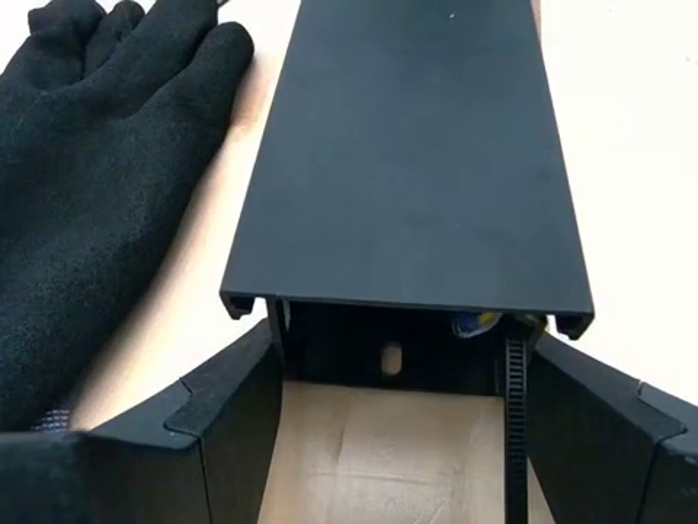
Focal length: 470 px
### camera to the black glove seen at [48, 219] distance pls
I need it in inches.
Approx. 5.6 in

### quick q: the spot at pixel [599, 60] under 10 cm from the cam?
Nope

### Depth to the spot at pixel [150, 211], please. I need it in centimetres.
Approx. 14.1 cm

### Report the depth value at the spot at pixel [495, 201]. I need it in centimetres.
Approx. 8.6 cm

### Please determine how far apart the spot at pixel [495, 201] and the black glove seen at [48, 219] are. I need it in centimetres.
Approx. 12.9 cm

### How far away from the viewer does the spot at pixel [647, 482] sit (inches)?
Approx. 2.4 in

